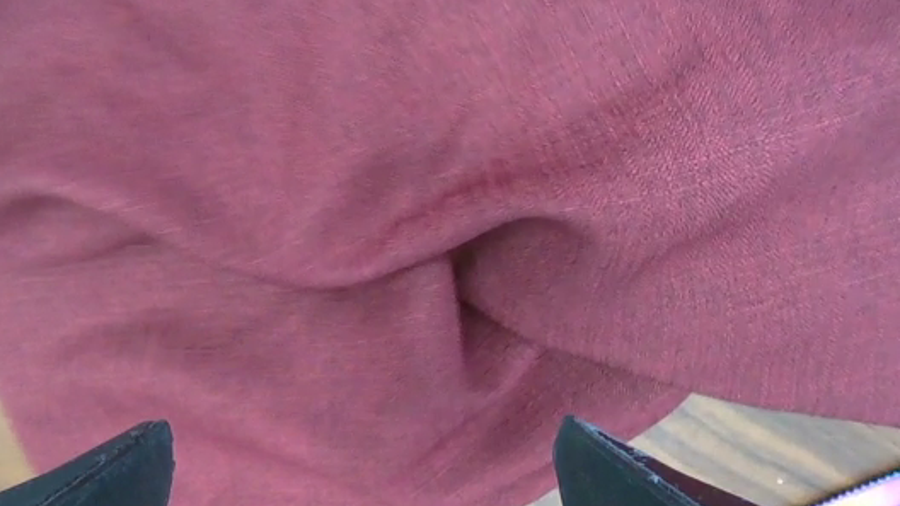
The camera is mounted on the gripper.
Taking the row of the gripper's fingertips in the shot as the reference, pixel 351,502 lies below it.
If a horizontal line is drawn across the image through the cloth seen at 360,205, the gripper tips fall below it.
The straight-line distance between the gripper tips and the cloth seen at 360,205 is 10.9 cm.
